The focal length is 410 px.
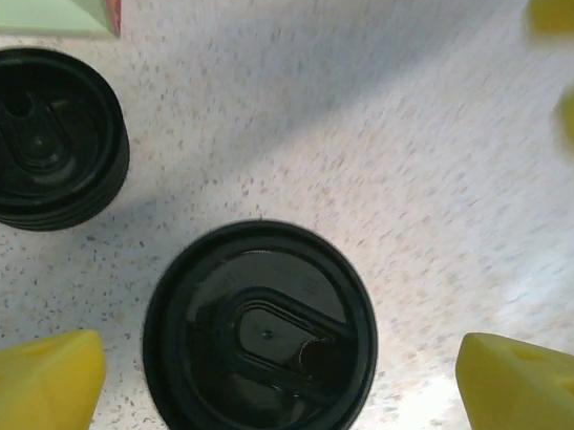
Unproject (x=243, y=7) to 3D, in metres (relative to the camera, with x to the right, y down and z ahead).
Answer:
(-0.033, -0.161, 0.309)

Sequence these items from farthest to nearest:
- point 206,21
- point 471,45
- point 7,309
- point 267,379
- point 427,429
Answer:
point 471,45
point 206,21
point 427,429
point 7,309
point 267,379

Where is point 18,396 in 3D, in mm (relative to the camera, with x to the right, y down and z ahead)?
(-43, 29, 64)

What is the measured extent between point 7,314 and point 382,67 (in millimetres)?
302

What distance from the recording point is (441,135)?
0.31m

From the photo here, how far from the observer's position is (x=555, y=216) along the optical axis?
313 millimetres

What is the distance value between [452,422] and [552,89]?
0.935ft

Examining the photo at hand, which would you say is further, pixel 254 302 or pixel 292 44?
pixel 292 44

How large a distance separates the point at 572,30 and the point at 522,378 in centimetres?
13.4

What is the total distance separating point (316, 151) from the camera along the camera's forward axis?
286mm

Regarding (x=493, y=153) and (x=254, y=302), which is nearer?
(x=254, y=302)

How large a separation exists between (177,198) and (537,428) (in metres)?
0.22

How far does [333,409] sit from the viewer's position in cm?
14.0

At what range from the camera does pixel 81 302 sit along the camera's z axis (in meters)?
0.23

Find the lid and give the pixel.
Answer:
[259, 337]

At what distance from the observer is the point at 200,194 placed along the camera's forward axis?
259 mm

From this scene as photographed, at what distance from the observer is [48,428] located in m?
0.07

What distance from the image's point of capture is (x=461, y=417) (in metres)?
0.25
